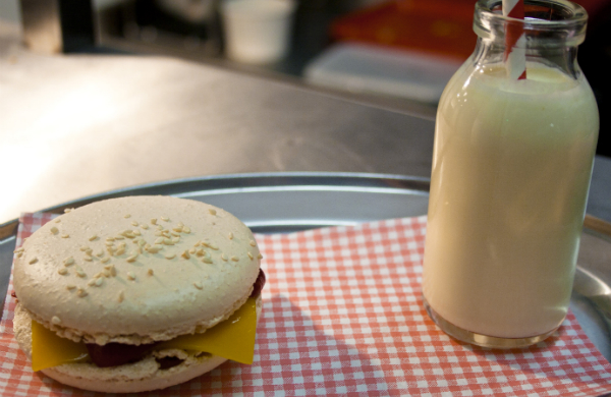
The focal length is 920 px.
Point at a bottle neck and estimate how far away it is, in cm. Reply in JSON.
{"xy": [532, 54], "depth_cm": 29.9}
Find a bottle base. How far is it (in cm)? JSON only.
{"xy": [482, 337], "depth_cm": 33.6}
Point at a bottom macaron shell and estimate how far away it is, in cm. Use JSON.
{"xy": [119, 374], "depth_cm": 29.7}
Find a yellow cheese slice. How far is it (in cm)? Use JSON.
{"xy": [209, 341], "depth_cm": 30.6}
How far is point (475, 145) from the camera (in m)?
0.304
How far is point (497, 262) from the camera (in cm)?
31.9
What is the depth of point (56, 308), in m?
0.292
